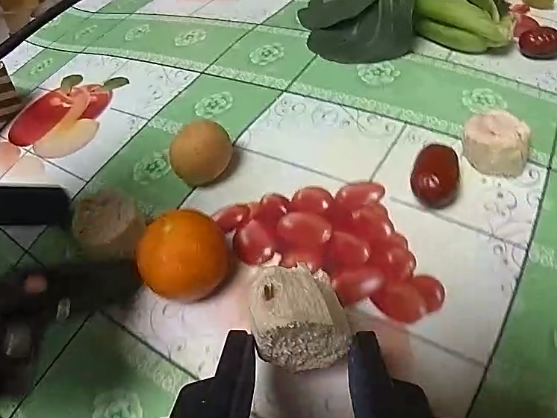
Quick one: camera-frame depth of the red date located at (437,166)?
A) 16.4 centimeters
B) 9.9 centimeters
A) 16.4 centimeters

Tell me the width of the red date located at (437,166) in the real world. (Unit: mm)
18 millimeters.

